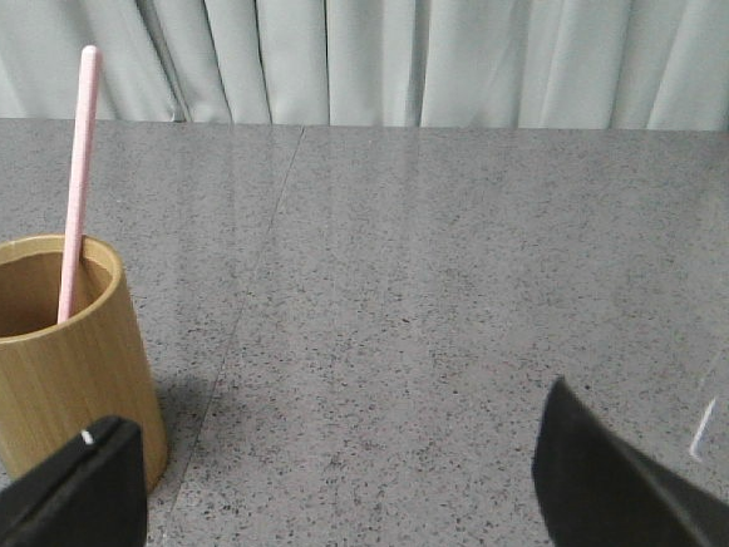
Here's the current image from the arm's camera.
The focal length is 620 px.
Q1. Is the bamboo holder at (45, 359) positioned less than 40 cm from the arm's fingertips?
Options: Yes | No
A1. Yes

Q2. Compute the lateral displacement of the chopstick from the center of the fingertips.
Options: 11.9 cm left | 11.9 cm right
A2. 11.9 cm left

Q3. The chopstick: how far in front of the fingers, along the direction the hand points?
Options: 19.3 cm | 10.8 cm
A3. 19.3 cm

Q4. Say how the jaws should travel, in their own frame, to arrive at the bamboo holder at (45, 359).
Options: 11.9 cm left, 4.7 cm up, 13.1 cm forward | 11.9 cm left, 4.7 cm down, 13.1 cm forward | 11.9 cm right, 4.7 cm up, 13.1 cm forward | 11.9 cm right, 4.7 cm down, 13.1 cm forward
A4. 11.9 cm left, 4.7 cm down, 13.1 cm forward

